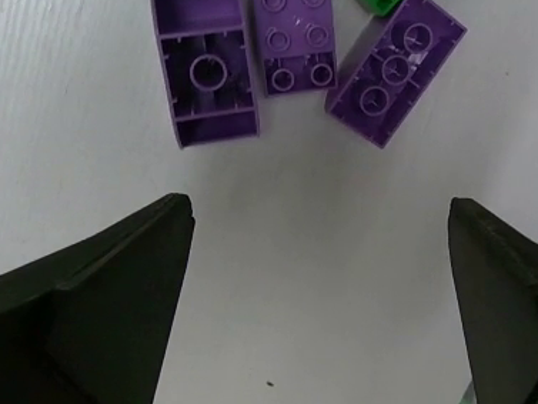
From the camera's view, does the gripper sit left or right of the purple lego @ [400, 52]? left
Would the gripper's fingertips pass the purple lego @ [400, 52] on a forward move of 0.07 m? no
